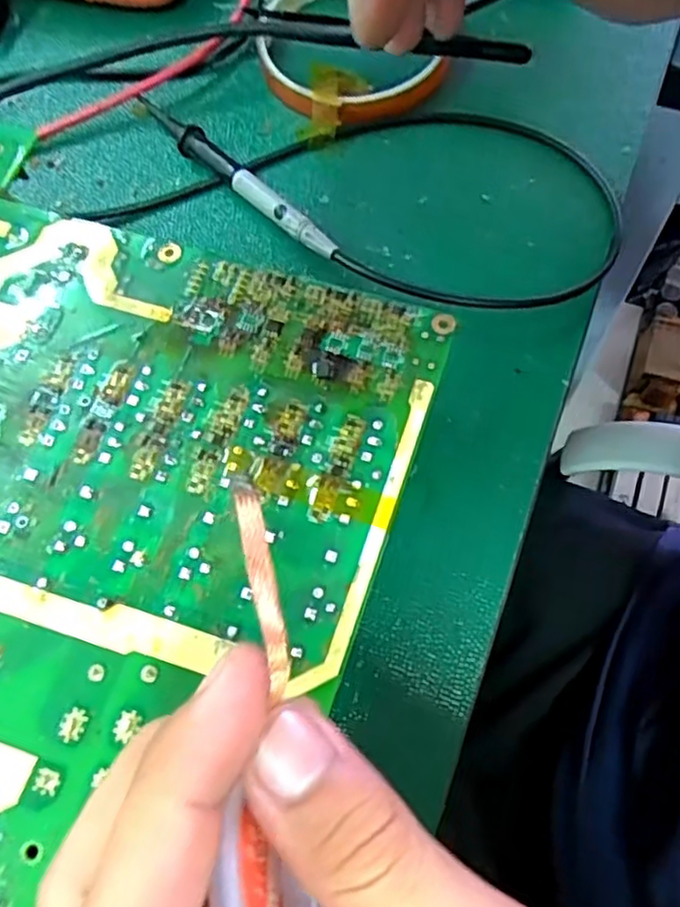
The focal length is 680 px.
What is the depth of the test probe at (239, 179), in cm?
26.8
